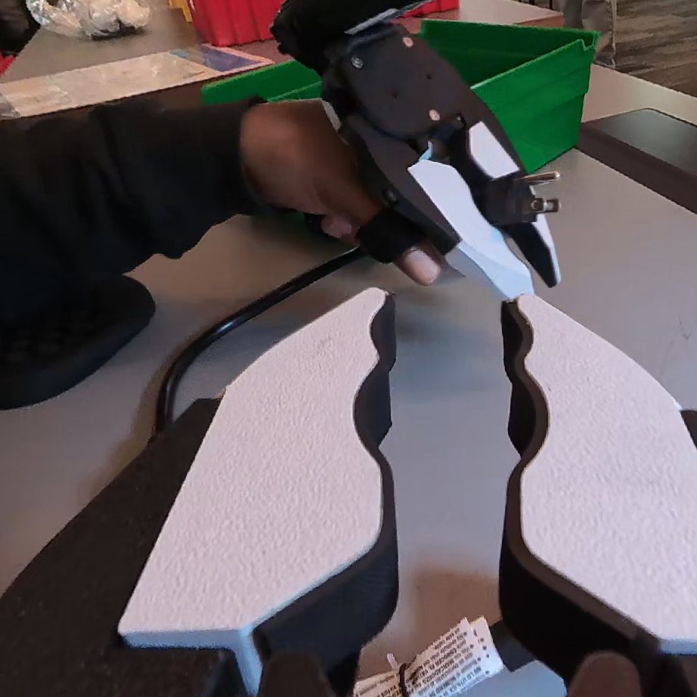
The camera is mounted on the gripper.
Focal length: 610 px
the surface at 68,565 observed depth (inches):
3
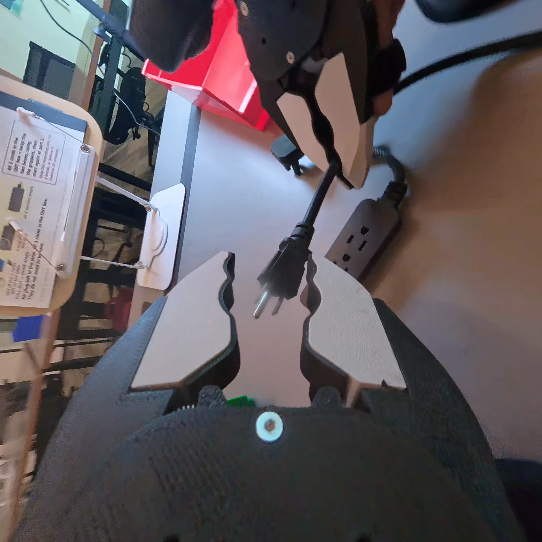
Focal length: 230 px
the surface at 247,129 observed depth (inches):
15
